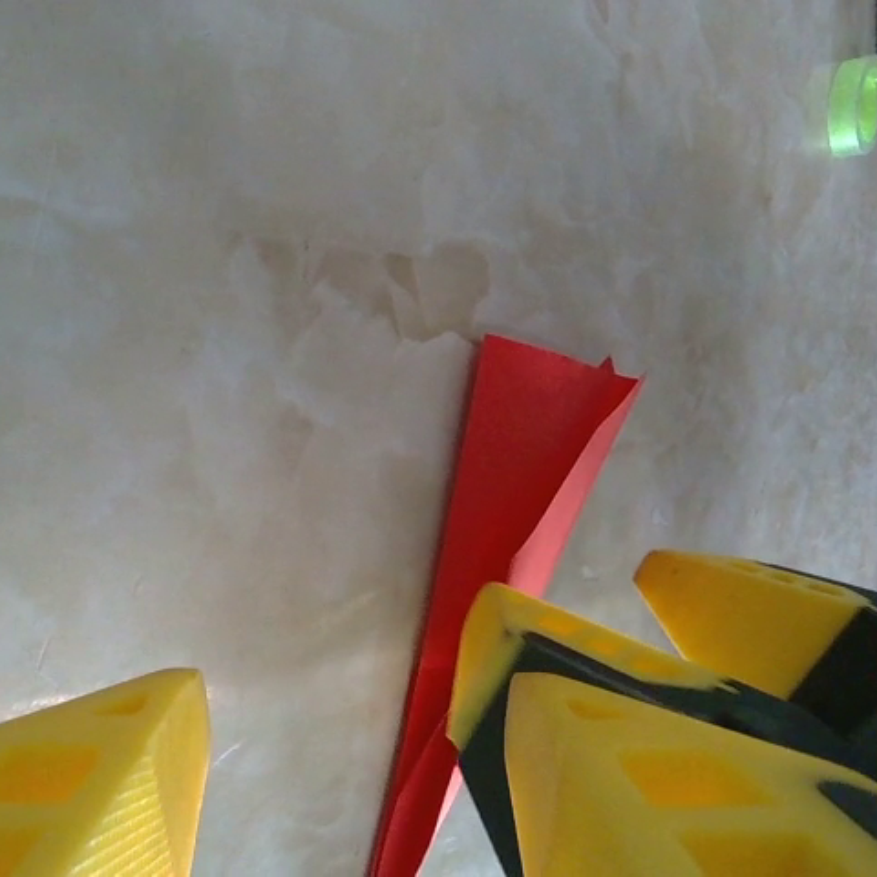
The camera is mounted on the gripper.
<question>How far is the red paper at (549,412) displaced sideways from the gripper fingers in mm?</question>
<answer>58mm right</answer>
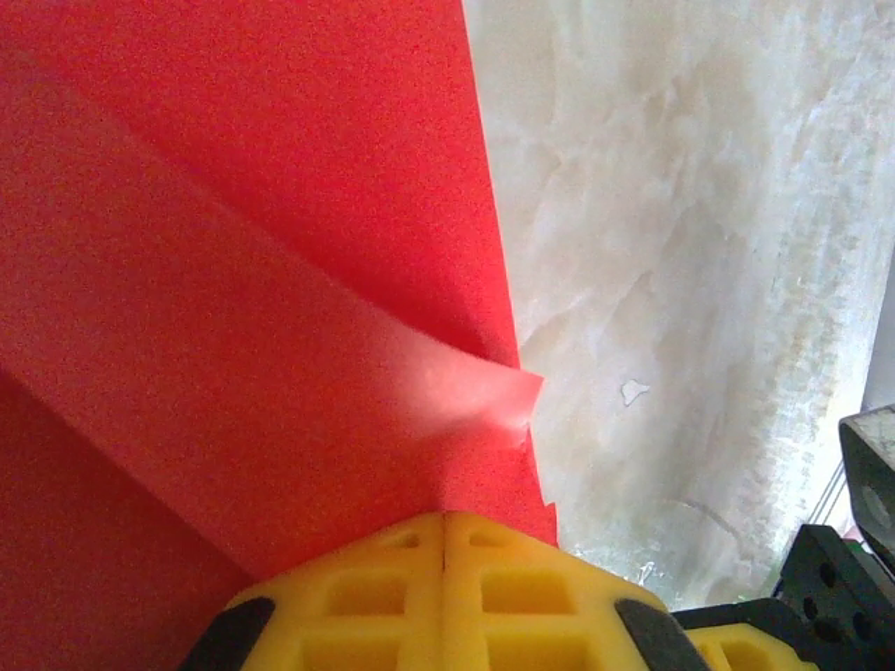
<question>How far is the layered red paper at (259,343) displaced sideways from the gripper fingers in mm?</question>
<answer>21mm left</answer>
